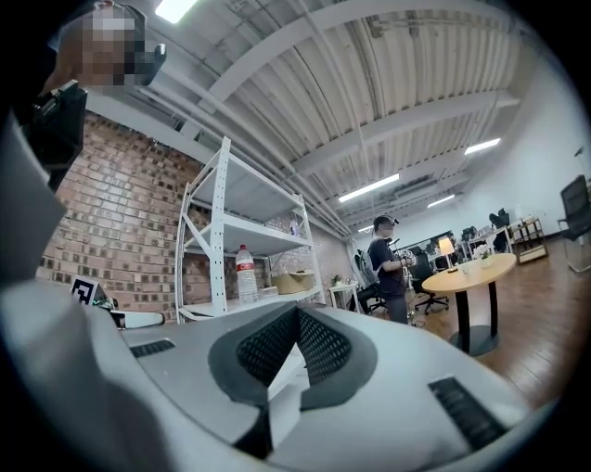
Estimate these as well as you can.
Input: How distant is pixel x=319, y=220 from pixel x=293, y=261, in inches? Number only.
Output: 85.8
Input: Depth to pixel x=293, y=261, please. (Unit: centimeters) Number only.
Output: 220.7
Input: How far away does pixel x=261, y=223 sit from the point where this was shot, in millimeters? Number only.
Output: 1740
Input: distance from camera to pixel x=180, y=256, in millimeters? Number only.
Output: 812
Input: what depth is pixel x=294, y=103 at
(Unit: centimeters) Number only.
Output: 130.3
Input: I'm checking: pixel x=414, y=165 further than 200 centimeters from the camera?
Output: Yes.
